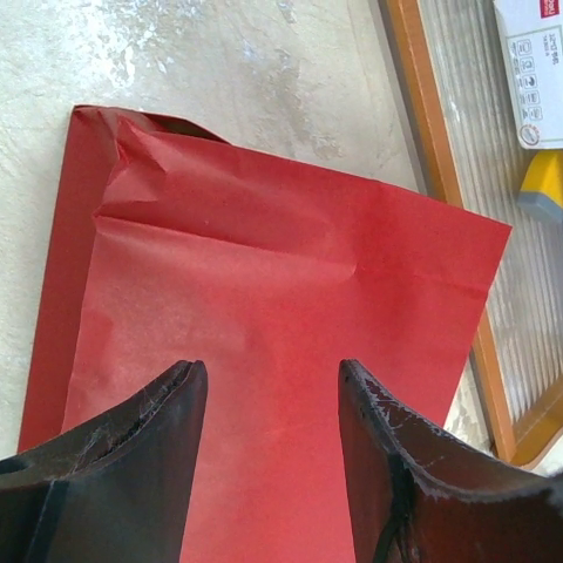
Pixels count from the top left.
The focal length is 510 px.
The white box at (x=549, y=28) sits 32.7 centimetres from the camera.
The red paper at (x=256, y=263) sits 21.3 centimetres from the camera.
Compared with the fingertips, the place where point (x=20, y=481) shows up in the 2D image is lower.
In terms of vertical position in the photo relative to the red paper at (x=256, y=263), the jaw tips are further down.
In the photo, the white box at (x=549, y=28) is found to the right of the gripper.
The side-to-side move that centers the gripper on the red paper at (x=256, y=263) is 0.9 centimetres to the left.
